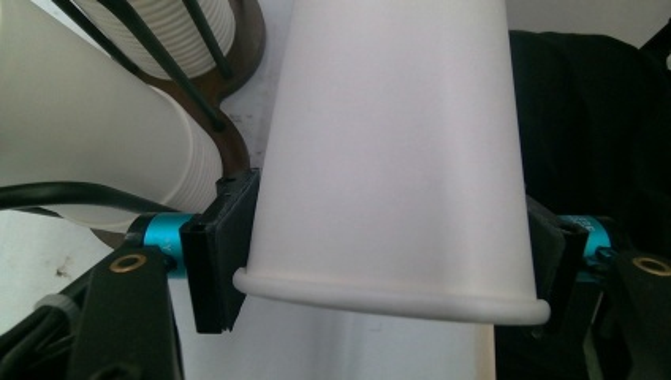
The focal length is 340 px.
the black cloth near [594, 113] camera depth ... 13.1 inches
